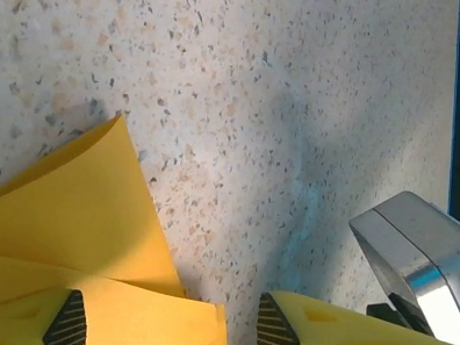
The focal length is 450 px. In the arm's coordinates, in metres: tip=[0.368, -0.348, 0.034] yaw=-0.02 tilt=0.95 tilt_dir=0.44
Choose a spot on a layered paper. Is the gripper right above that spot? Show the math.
Layered paper: at (73, 217)
Spot straight below the gripper: (106, 287)
Offset right in the picture: about -0.007 m
Offset up in the picture: about 0.018 m
Picture right, in the arm's axes = (cos(yaw), sin(yaw)) = (cos(-0.02), sin(-0.02)) = (1.000, -0.020)
Picture up, in the arm's axes = (-sin(yaw), cos(yaw)) = (0.020, 1.000)
Move = offset right * picture right + offset up * picture up = -0.007 * (1.000, -0.020) + 0.018 * (0.020, 1.000) = (-0.007, 0.018) m
Target = tip + move = (0.368, -0.348) + (-0.007, 0.018) = (0.361, -0.330) m
Length of the move = sqrt((-0.007)^2 + 0.018^2) = 0.019 m
Lined up (within 0.02 m)? 0.019 < 0.02, so yes
